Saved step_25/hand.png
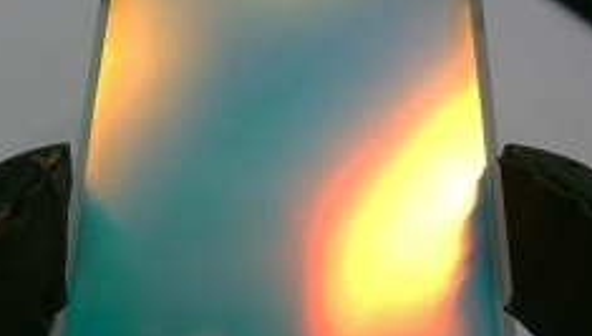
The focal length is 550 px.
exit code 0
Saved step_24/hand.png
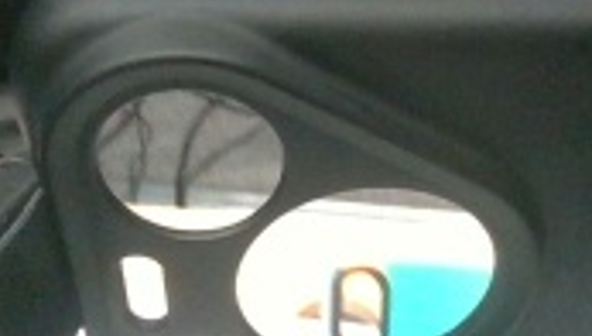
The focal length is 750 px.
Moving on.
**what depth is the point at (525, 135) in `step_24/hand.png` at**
7.3 centimeters

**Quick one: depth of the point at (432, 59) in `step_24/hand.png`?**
6.8 centimeters

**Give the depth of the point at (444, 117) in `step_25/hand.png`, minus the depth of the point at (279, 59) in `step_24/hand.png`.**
2.2 centimeters

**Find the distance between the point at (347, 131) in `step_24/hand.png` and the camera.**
6.9 centimeters

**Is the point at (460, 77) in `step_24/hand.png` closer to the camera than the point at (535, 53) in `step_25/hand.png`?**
Yes

